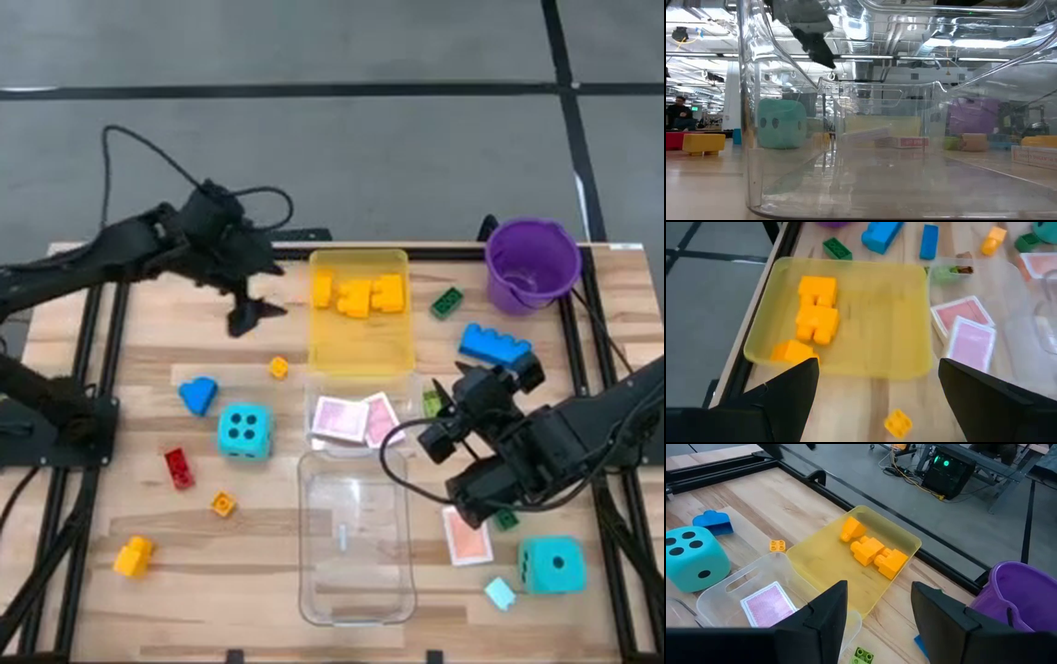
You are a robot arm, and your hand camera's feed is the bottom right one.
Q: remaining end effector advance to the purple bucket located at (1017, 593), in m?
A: 0.255
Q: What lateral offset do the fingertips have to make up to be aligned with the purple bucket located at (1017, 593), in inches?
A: right by 12.2
